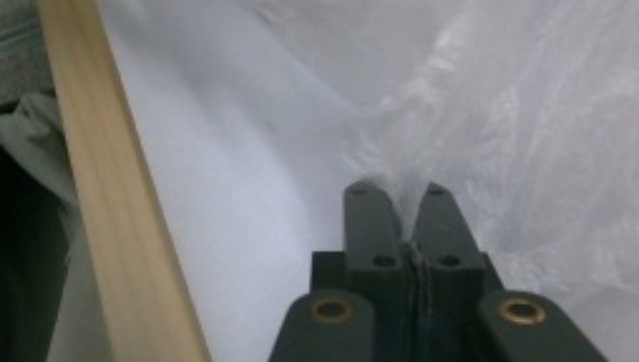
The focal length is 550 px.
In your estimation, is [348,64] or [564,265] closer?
[564,265]

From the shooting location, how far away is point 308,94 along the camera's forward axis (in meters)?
0.193

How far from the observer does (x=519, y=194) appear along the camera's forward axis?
0.550 feet

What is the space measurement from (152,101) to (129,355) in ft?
0.292

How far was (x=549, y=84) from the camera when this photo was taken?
178 millimetres

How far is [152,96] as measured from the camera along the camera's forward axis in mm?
197

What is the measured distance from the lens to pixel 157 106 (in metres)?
0.195

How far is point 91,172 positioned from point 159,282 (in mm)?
50

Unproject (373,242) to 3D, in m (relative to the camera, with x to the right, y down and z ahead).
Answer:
(0.009, 0.010, 0.093)

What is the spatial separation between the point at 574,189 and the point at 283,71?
0.108 meters

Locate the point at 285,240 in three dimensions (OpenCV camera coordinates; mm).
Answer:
(-10, 18, 167)

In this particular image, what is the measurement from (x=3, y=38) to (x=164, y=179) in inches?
55.87

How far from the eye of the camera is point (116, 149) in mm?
187

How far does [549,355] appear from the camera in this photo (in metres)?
0.062

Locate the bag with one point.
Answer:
(403, 172)

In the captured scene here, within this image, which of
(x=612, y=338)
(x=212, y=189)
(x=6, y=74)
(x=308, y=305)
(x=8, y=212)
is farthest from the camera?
(x=6, y=74)

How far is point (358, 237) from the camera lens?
0.095m

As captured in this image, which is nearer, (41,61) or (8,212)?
(8,212)
